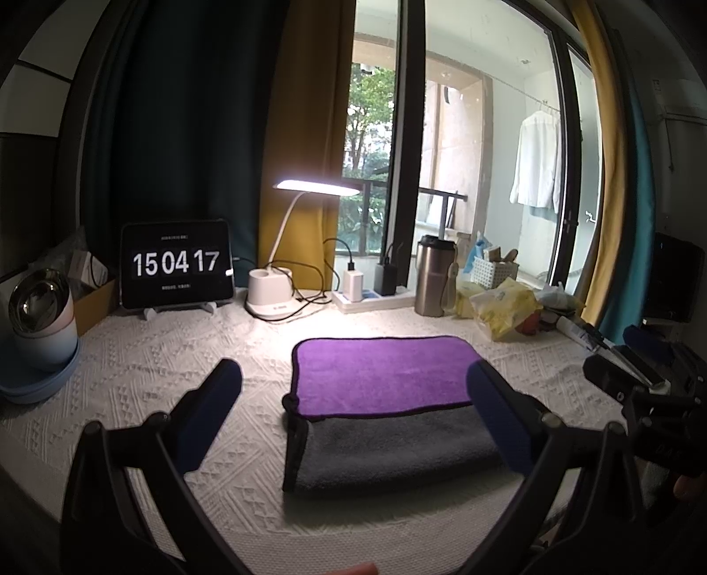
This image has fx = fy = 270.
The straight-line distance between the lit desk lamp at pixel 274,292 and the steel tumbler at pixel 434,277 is 32.5 centimeters.
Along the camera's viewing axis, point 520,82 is 141.0 centimeters out.
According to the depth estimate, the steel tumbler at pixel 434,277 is 53.5 centimeters from the camera.
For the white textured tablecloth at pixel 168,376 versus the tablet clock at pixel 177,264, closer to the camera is the white textured tablecloth.
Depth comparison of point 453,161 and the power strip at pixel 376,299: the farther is point 453,161.
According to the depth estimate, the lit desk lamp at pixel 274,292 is 52.8 centimeters from the camera.
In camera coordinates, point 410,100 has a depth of 61.3 centimeters.
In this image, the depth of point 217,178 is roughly 49.5 centimeters.
